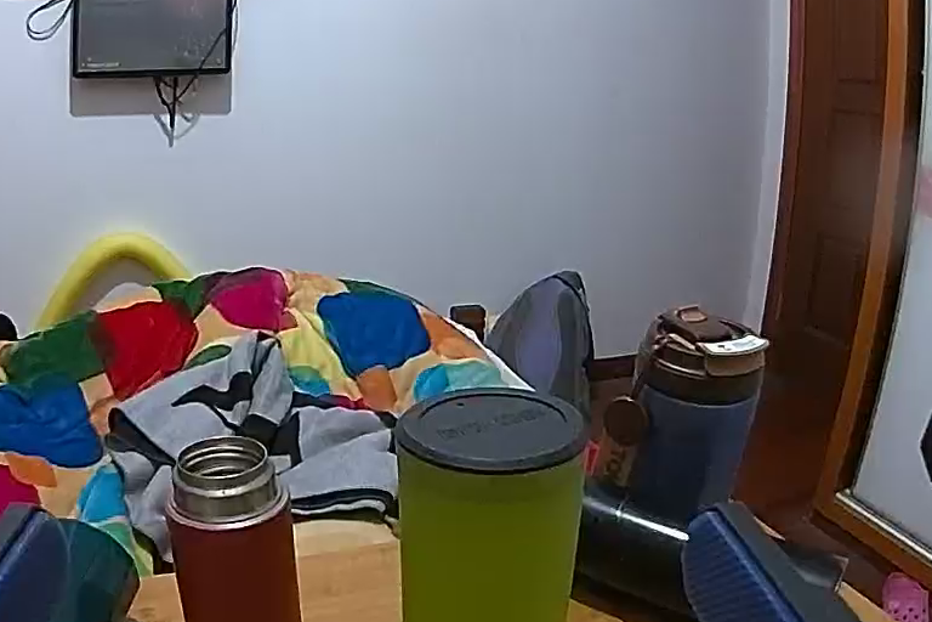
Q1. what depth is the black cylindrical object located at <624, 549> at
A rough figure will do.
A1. Around 395 mm.

